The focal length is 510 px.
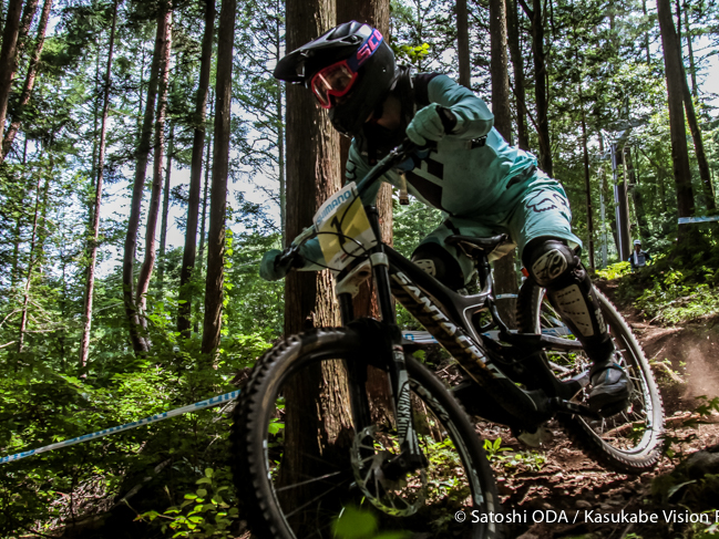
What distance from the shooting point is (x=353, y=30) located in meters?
2.24

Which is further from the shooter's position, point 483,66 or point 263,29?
point 263,29

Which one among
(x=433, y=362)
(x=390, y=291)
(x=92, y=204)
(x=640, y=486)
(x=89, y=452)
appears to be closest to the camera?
(x=390, y=291)

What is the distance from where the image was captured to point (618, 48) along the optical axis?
91.4 feet

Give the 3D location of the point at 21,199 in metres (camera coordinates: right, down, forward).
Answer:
(-9.88, -2.04, 14.84)

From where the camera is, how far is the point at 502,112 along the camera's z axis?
317 inches

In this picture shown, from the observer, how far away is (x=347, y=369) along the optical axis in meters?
1.95

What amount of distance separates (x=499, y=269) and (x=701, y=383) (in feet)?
11.6

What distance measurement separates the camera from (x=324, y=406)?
104 inches

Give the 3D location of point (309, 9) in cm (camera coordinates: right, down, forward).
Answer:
(-33, -170, 330)

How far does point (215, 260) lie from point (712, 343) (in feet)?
23.9

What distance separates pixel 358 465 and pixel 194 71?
28.9m

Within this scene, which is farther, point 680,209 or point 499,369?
point 680,209

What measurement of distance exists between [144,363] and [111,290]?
2237 centimetres

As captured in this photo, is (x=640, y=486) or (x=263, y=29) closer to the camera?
(x=640, y=486)

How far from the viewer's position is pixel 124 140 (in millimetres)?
24067

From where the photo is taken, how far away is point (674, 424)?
10.9 ft

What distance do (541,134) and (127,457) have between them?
8377 mm

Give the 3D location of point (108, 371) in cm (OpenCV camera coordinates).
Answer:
(-226, 92, 456)

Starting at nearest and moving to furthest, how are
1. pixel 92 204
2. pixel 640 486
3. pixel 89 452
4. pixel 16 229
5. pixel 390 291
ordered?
pixel 390 291, pixel 640 486, pixel 89 452, pixel 16 229, pixel 92 204

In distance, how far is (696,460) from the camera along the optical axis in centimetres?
218

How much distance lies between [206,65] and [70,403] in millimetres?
11459

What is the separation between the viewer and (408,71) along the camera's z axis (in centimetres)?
246
